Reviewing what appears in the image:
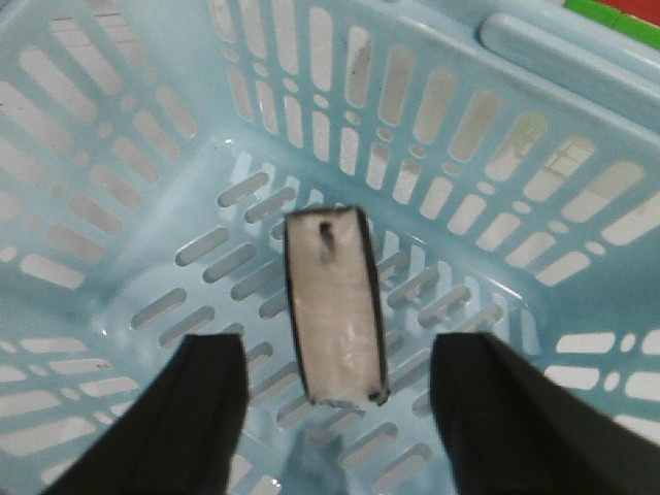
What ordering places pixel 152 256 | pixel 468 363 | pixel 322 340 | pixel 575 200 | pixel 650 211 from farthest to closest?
pixel 152 256, pixel 575 200, pixel 650 211, pixel 322 340, pixel 468 363

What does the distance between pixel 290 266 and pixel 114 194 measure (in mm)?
174

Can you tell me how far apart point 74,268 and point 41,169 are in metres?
0.07

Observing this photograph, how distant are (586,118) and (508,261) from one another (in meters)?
0.14

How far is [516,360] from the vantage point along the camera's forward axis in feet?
0.31

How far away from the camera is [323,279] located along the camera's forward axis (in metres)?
0.16

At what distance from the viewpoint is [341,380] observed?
157 millimetres

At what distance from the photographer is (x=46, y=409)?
0.702ft

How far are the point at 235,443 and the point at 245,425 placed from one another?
209 mm

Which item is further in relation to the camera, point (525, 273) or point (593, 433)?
point (525, 273)

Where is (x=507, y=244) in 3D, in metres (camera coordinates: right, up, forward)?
(0.101, -0.005, 0.286)

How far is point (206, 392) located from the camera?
9.0 cm

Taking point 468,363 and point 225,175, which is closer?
point 468,363

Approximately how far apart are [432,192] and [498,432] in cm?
20.9

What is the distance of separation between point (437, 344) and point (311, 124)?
0.20m

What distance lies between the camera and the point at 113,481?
7.0 centimetres

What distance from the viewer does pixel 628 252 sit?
224 millimetres

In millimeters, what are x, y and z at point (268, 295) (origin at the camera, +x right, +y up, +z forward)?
(-37, -38, 322)

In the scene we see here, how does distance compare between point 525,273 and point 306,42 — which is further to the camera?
point 525,273

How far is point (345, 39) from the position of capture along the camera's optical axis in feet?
0.70

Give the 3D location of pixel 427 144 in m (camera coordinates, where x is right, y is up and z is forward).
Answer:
(0.049, 0.044, 0.245)

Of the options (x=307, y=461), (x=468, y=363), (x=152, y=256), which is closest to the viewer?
(x=468, y=363)

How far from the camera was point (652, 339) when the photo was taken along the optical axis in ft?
0.69
